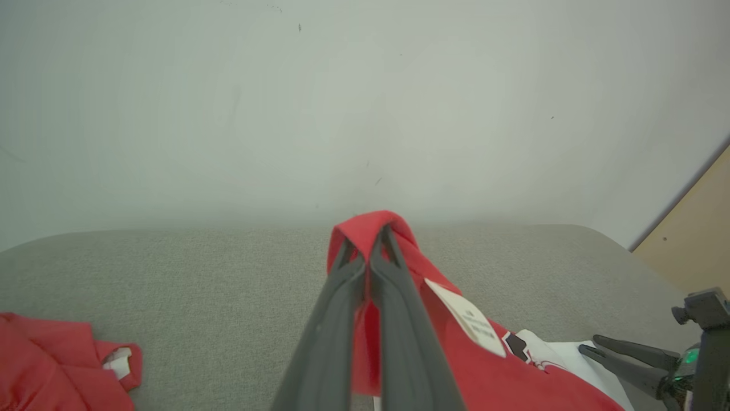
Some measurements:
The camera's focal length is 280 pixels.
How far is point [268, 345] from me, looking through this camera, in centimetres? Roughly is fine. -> approximately 24 cm
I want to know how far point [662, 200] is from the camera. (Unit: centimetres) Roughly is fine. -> approximately 97 cm
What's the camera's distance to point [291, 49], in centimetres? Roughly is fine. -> approximately 40 cm
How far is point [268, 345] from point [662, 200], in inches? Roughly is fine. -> approximately 55 in
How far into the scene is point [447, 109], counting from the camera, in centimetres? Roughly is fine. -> approximately 53 cm
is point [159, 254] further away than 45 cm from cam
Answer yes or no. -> no
